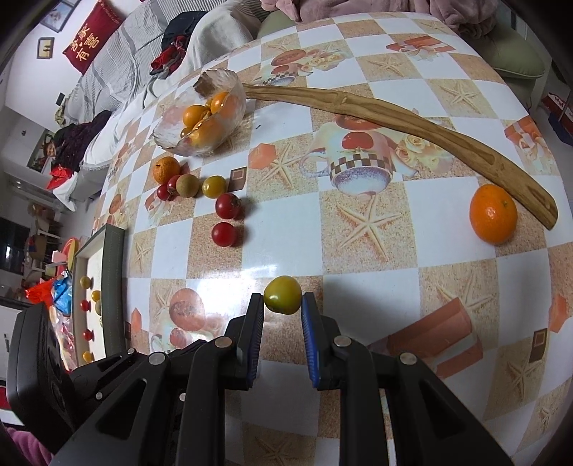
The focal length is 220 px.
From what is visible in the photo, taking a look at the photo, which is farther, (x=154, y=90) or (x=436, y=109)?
(x=154, y=90)

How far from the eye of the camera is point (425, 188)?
131 millimetres

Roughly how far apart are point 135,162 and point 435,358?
1.622 feet

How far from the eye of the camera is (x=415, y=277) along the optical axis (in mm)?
122

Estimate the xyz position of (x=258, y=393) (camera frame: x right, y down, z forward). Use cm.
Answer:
(-1.8, 11.7, 14.4)

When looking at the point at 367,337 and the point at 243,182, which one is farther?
the point at 243,182

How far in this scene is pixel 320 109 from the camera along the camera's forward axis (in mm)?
183

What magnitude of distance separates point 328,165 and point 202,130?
12.3 cm

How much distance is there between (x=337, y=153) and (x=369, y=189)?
43mm

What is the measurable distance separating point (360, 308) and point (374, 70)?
24.4 centimetres

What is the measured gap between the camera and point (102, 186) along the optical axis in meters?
1.494

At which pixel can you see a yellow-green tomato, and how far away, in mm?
[282,295], 116 mm

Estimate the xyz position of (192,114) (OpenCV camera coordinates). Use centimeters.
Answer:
(-11.1, -16.4, 22.5)

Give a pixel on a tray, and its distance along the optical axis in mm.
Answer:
(113, 283), 243 mm

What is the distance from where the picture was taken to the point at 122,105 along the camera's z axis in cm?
97.9

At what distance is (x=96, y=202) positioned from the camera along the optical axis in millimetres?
1846

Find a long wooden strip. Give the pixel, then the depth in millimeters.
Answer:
[394, 115], 142 millimeters

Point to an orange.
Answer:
(493, 213)

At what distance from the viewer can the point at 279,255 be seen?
165mm

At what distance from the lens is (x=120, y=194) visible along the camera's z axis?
1.067 feet

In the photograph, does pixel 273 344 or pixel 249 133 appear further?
pixel 249 133
